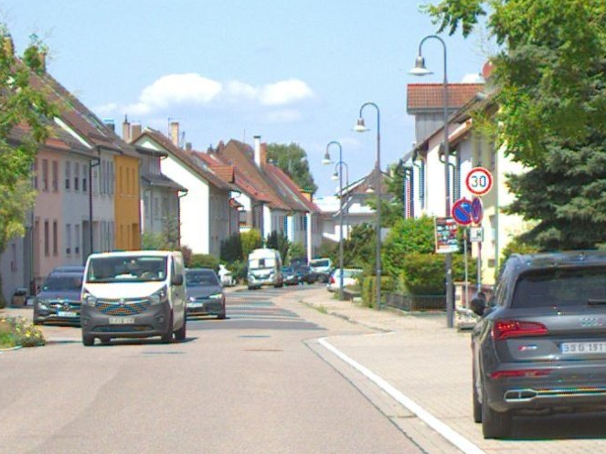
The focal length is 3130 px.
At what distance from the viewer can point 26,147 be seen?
6628 cm

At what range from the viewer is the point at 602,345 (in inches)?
1058

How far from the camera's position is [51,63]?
218ft

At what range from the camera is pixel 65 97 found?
215 feet

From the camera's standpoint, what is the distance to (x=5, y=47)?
214 feet

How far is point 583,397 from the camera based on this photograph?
2673 cm
